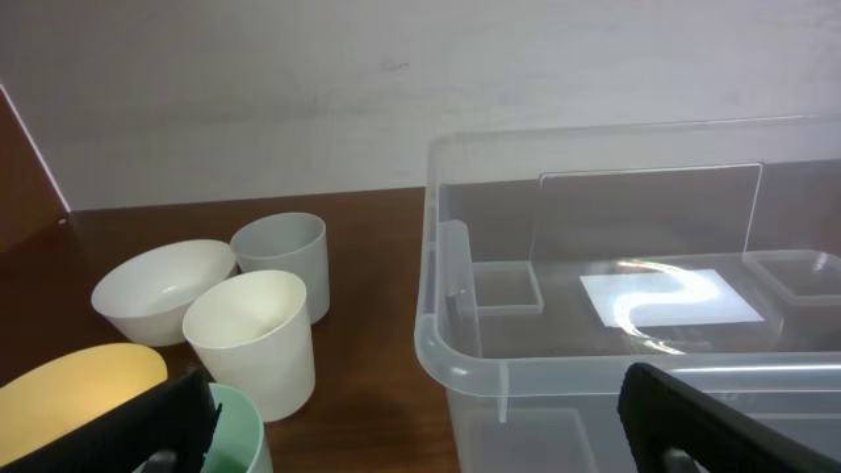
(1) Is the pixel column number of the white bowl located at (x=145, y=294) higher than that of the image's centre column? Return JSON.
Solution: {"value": "no"}
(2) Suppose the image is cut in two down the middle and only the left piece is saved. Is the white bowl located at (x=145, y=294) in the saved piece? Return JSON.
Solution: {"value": "yes"}
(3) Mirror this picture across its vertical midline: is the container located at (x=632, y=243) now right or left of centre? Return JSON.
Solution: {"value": "left"}
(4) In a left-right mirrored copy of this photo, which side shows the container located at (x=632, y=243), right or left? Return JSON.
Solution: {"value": "left"}
